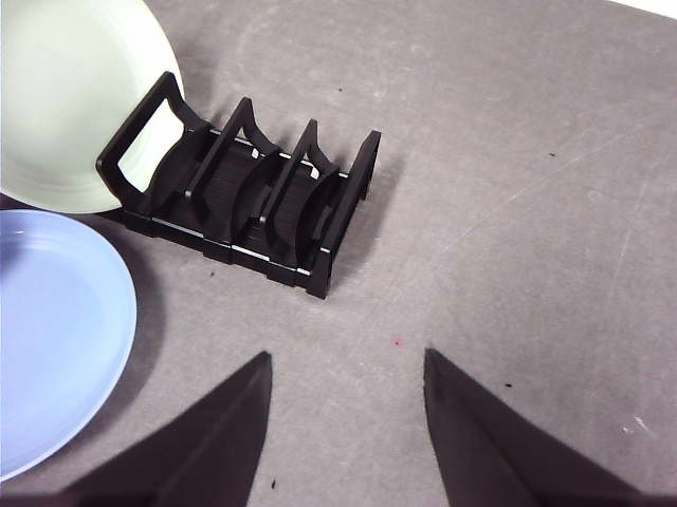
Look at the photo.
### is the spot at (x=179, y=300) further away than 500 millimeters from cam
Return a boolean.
false

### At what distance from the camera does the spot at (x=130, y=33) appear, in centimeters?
40.6 centimeters

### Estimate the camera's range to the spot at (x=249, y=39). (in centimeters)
51.9 centimeters

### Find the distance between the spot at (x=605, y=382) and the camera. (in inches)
14.8 inches

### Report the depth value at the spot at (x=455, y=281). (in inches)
15.9 inches

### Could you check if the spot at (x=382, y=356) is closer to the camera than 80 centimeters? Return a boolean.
true

